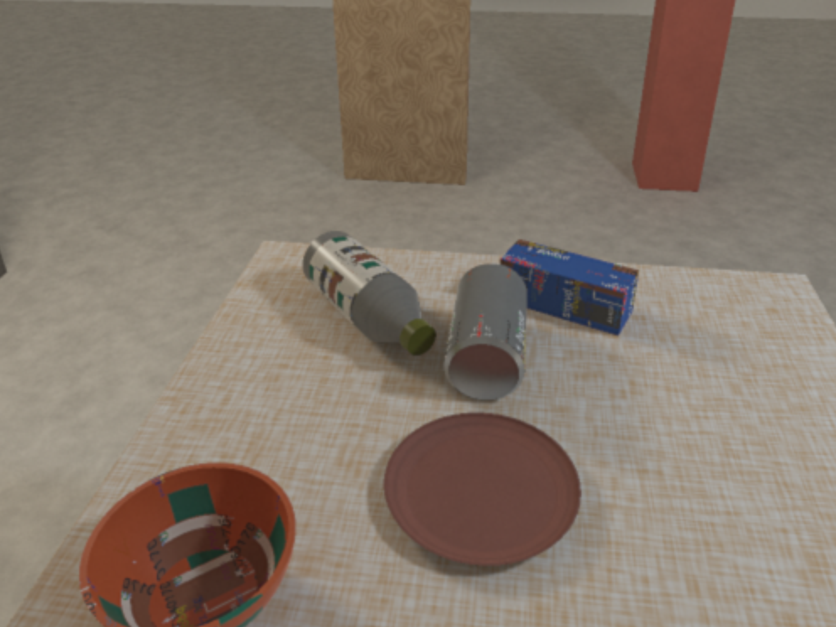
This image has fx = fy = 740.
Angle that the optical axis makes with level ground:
35°
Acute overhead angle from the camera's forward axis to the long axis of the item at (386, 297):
33°
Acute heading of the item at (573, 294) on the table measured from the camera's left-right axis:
31°
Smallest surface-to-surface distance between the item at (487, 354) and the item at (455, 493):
2.3 centimeters
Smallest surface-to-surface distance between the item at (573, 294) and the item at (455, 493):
16.0 centimeters
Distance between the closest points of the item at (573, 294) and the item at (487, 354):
2.3 centimeters
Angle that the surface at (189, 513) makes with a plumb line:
29°
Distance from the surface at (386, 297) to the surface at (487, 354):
11.4 centimeters
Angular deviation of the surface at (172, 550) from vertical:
35°
